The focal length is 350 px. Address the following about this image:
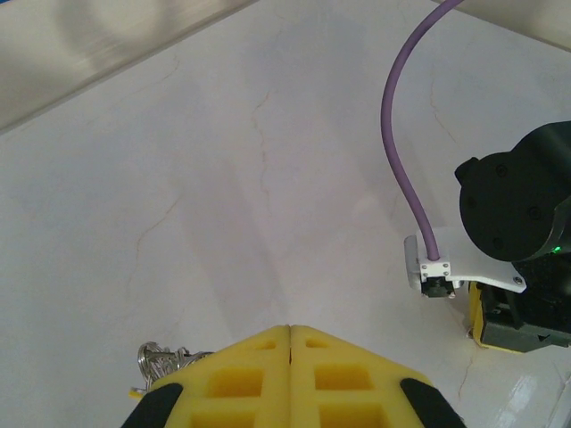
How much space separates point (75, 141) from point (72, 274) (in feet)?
0.697

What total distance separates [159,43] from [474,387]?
695mm

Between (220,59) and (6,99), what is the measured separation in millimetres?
327

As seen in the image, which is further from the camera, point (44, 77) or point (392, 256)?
point (44, 77)

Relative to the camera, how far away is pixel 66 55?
54.0cm

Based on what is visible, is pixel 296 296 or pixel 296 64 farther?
pixel 296 64

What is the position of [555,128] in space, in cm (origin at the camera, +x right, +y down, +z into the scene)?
(12.3, -3.9, 15.8)

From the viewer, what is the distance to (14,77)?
507mm

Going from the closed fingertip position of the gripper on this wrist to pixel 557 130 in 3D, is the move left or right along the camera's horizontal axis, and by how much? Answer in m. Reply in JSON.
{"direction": "right", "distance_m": 0.121}

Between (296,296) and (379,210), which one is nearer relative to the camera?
(296,296)

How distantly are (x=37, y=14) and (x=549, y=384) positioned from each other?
29.28 inches

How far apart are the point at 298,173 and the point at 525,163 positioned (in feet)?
0.986

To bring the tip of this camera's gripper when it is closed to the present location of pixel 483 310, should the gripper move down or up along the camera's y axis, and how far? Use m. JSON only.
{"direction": "down", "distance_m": 0.043}

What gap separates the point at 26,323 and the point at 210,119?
1.088 feet

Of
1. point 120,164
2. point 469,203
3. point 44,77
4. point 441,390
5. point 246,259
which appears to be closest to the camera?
point 469,203

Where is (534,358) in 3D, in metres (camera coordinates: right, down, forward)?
(0.230, 0.135, 0.322)

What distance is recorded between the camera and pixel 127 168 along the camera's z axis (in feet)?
1.515

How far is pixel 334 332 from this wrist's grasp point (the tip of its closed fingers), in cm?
26.3

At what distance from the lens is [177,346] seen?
0.335 metres

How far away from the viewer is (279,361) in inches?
2.81

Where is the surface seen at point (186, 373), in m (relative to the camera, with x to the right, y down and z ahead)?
(-0.020, 0.031, 0.068)

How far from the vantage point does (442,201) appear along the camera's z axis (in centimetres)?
42.1

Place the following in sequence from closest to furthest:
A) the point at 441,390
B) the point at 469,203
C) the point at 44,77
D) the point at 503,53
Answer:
the point at 469,203 → the point at 441,390 → the point at 44,77 → the point at 503,53

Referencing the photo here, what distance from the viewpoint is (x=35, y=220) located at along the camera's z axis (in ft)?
1.372

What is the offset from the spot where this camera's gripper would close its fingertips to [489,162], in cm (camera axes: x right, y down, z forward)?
(10.7, -6.2, 9.3)

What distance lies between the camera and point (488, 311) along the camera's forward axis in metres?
0.271

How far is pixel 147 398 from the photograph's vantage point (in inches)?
2.37
